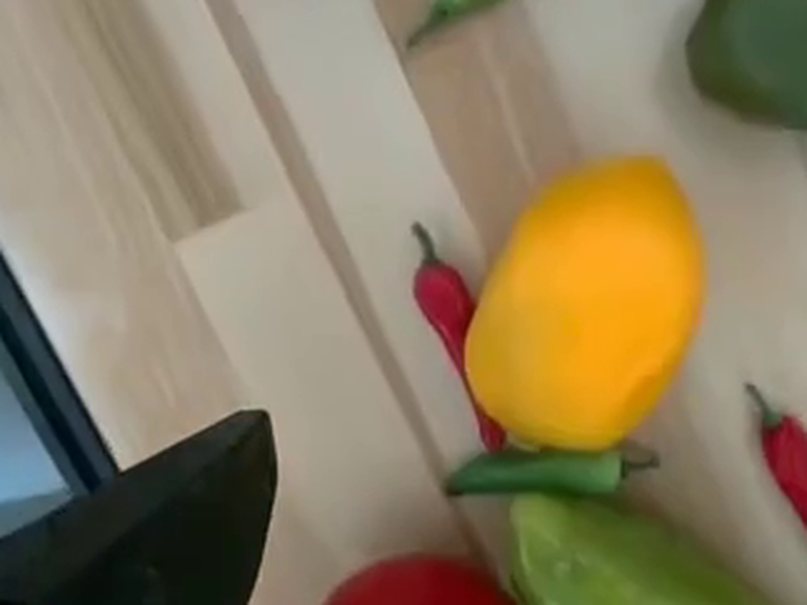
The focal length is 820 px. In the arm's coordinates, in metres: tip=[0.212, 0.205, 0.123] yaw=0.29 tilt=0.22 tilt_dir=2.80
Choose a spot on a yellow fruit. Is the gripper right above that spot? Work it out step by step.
Yellow fruit: pixel (585, 306)
Going straight down, the gripper lands at: (582, 311)
Offset right in the picture ≈ 0.001 m
Offset up in the picture ≈ 0.002 m
Picture right, in the arm's axes = (cos(yaw), sin(yaw)) = (cos(0.29), sin(0.29)) = (0.958, 0.286)
Picture up, in the arm's axes = (-sin(yaw), cos(yaw)) = (-0.286, 0.958)
Move = offset right * picture right + offset up * picture up = 0.001 * (0.958, 0.286) + 0.002 * (-0.286, 0.958) = (0.000, 0.002) m
New position = tip + move = (0.212, 0.205) + (0.000, 0.002) = (0.212, 0.207) m
Length of the move = sqrt(0.000^2 + 0.002^2) = 0.002 m
Lined up (within 0.02 m)? 0.002 < 0.02, so yes
